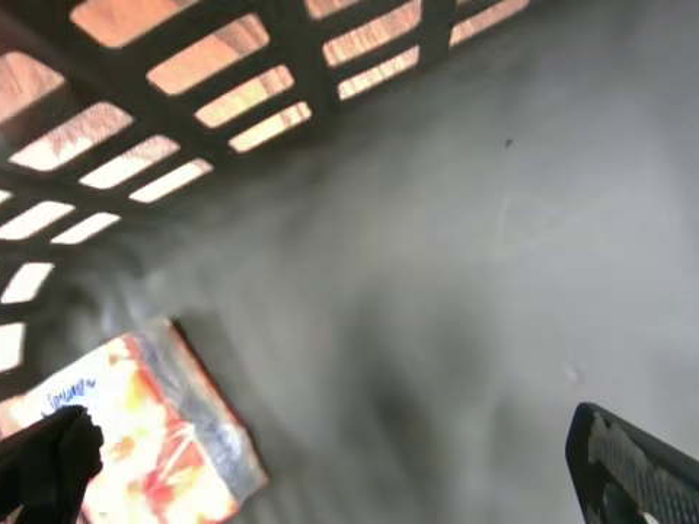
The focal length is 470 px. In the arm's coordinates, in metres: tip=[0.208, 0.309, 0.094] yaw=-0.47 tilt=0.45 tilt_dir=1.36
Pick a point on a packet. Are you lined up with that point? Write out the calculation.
Packet: pixel (150, 438)
Where the gripper would land: (356, 350)
Gap right in the picture ≈ -0.062 m
Gap up in the picture ≈ -0.024 m
Picture right, in the arm's axes = (cos(yaw), sin(yaw)) = (cos(-0.47), sin(-0.47)) = (0.892, -0.453)
Picture up, in the arm's axes = (-sin(yaw), cos(yaw)) = (0.453, 0.892)
Move = gap right × picture right + gap up × picture up = -0.062 × (0.892, -0.453) + (-0.024) × (0.453, 0.892) = (-0.066, 0.007) m
Target = tip + move = (0.208, 0.309) + (-0.066, 0.007) = (0.142, 0.316) m
Length of the move = √((-0.066)² + 0.007²) = 0.066 m
Lined up (within 0.02 m)? 0.066 ≥ 0.02, so no
